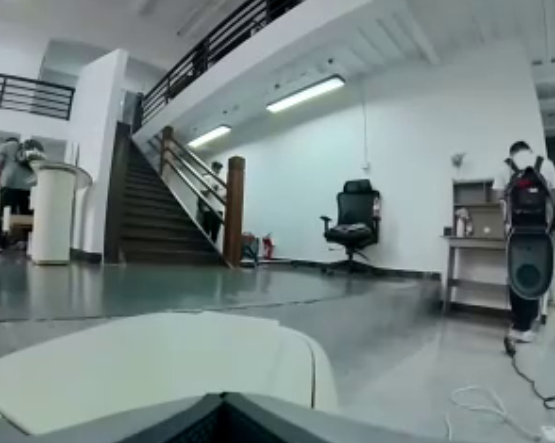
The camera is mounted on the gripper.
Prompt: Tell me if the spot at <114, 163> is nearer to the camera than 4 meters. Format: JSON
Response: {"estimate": true}

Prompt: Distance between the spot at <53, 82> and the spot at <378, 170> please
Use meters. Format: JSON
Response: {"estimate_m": 7.89}

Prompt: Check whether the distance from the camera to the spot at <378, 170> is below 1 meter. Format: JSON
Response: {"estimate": false}

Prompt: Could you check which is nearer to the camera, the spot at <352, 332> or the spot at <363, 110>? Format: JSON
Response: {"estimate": "spot at <352, 332>"}

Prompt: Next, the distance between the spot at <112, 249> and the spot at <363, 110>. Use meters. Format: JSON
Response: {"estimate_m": 3.32}

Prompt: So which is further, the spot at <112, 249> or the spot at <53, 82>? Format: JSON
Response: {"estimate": "spot at <53, 82>"}

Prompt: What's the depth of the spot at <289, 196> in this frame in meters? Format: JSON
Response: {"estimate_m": 4.31}

